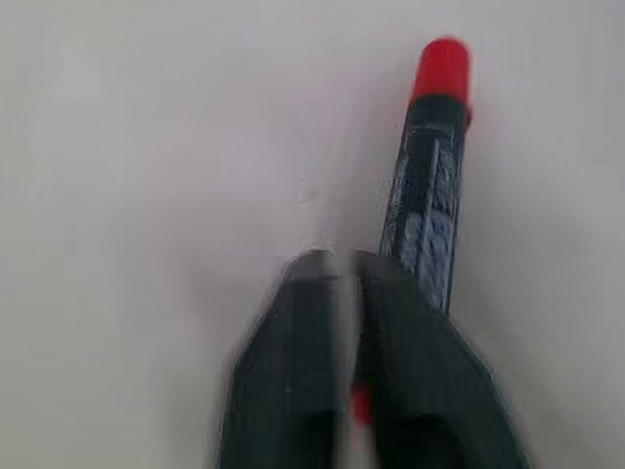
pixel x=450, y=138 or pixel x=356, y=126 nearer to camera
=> pixel x=450, y=138
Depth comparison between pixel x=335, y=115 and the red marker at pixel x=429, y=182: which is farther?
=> pixel x=335, y=115
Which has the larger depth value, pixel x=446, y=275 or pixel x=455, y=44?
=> pixel x=455, y=44
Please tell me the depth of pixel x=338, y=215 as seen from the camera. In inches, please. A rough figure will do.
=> 5
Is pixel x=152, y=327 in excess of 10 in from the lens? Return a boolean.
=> false
